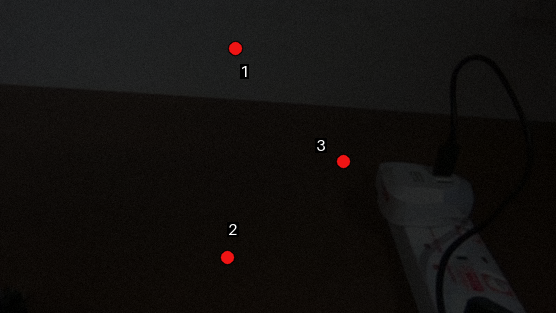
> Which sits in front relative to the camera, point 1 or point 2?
point 2
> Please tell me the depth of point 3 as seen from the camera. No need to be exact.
50 centimeters
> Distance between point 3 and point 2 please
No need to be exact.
20 centimeters
